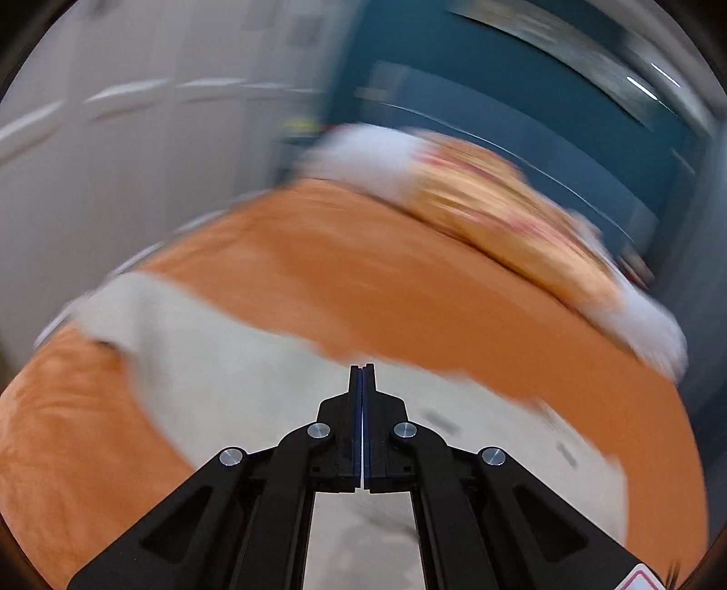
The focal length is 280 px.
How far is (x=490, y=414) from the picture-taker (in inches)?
12.21

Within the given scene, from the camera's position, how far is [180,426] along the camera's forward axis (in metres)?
0.191

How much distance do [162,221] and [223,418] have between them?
3.569ft

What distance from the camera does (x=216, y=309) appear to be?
0.299 m

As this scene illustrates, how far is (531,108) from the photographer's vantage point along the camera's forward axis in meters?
1.122

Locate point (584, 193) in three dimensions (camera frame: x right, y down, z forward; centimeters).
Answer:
(131.5, -67.3, 120.5)

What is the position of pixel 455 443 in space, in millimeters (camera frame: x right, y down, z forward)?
(98, 150, 268)

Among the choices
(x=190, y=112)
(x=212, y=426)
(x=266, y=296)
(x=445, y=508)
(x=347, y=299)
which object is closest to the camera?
(x=445, y=508)

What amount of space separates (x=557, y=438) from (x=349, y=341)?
0.332m

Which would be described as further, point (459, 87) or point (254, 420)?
point (459, 87)

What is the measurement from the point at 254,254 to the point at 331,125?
160.2cm

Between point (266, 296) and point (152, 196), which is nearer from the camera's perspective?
point (266, 296)

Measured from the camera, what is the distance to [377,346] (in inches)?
14.15

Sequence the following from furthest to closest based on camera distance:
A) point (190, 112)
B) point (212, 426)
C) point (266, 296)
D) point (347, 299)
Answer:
1. point (190, 112)
2. point (347, 299)
3. point (266, 296)
4. point (212, 426)

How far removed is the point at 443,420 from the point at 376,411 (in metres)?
0.231

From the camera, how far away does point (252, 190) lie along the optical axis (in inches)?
56.57

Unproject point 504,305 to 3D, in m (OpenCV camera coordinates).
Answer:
(0.298, 0.001, 0.550)

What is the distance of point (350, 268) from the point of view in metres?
0.472

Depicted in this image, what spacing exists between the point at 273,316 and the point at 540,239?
2.371 feet

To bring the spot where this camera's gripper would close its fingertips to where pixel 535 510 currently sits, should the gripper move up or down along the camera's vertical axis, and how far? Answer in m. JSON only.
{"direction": "down", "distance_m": 0.017}

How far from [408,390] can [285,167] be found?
168.1cm

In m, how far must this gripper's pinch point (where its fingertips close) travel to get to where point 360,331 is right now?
0.240

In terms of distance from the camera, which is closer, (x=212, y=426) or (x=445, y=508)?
(x=445, y=508)

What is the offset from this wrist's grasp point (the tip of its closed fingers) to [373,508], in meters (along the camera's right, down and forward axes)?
(0.007, 0.139, 0.064)

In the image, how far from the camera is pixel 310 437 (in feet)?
0.250

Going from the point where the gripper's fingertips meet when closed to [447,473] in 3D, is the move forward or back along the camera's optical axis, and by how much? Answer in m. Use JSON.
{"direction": "back", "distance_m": 0.069}

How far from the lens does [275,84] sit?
107.5 centimetres
